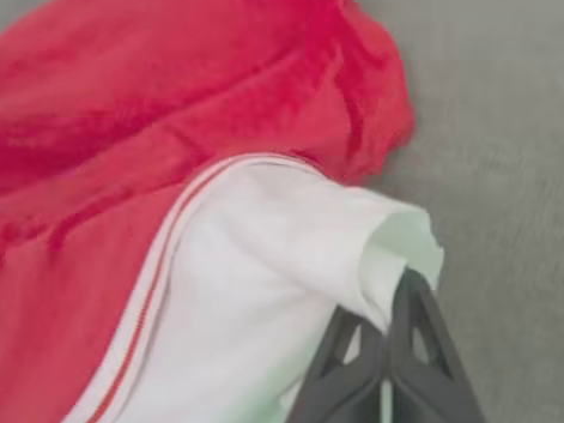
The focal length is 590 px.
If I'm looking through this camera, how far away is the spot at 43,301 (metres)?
0.230 metres.
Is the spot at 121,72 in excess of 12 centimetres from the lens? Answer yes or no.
Yes.
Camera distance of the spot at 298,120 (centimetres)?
26.0 centimetres.
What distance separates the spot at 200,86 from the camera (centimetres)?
27.5 centimetres.
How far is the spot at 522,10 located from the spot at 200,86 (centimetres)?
17.1 centimetres.
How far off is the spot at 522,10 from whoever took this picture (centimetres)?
29.6 centimetres.
